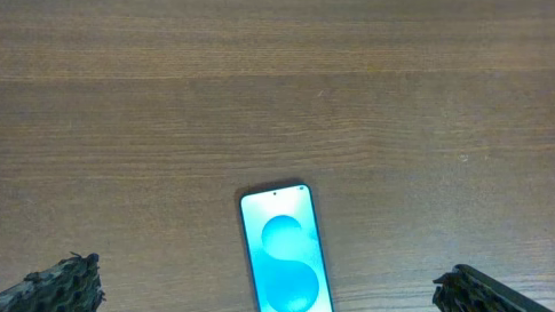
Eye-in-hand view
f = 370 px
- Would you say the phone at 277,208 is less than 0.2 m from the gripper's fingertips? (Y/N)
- N.
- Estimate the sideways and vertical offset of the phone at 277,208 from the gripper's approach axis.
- 0.001 m to the right; 0.150 m down.
